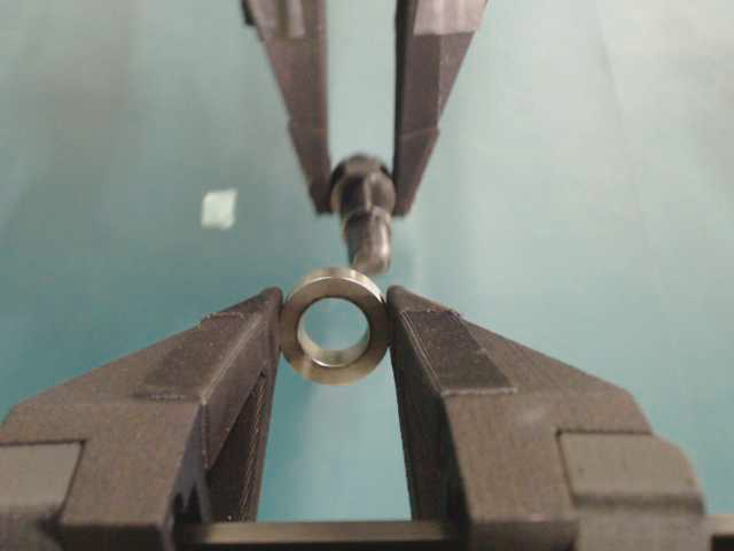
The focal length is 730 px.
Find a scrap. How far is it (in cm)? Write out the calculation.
Location: (219, 207)
Edges: (200, 207), (235, 209)
Size in the image = √((235 − 200)² + (209 − 207)²) = 35 px
Actual size ≈ 1.4 cm
Depth = focal length × actual size / size in the image = 730 × 1.4 / 35 = 29.2 cm
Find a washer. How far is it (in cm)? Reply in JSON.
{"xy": [335, 325], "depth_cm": 27.4}
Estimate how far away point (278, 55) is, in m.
0.18
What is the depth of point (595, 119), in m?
0.35
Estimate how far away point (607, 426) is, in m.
0.08
